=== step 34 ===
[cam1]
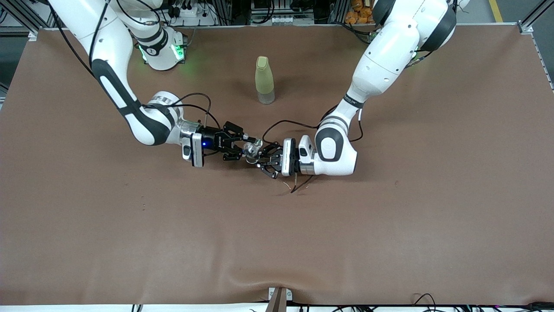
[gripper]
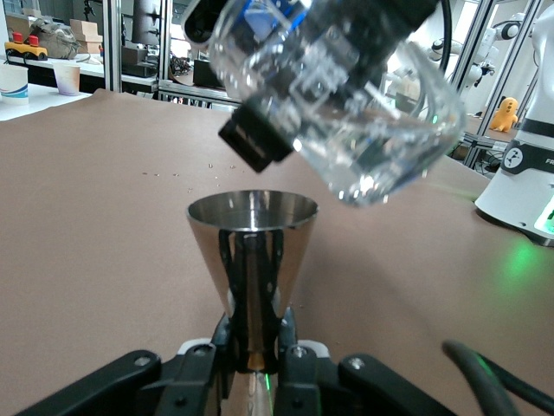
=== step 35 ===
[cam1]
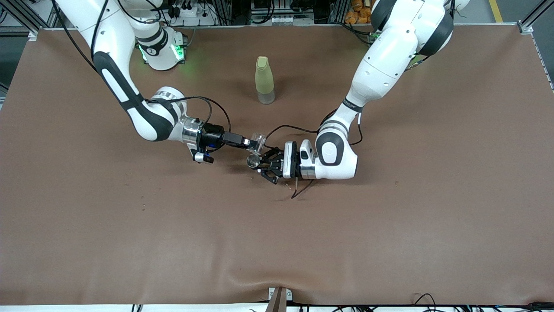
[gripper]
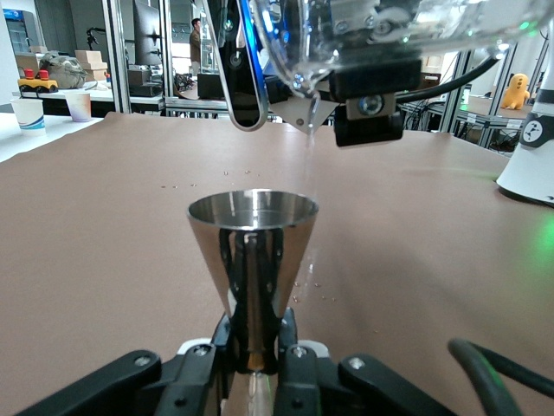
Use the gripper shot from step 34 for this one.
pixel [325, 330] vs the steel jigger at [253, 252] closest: The steel jigger at [253, 252].
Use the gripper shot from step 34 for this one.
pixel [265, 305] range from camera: 5 inches.
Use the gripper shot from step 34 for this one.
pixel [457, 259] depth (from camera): 19 inches.
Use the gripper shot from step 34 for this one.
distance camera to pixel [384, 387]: 4 inches.
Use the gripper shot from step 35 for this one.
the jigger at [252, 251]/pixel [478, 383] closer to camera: The jigger at [252, 251].
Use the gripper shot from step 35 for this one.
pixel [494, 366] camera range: 10 inches.
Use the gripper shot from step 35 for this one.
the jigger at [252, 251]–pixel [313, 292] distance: 9 inches.
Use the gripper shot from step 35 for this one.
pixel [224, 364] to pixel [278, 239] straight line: 2 inches.
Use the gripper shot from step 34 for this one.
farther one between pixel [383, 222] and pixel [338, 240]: Pixel [383, 222].
